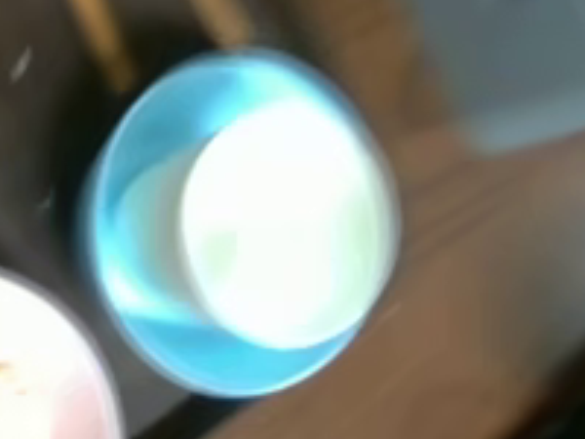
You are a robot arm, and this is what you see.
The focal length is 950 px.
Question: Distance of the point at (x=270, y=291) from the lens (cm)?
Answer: 29.8cm.

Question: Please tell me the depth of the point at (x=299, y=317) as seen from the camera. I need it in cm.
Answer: 30.4cm.

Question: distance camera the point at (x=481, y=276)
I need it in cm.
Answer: 47.0cm.

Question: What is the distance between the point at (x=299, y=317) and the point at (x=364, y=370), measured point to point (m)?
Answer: 0.130m.

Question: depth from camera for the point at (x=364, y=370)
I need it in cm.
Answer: 42.6cm.

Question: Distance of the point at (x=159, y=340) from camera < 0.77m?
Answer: Yes.

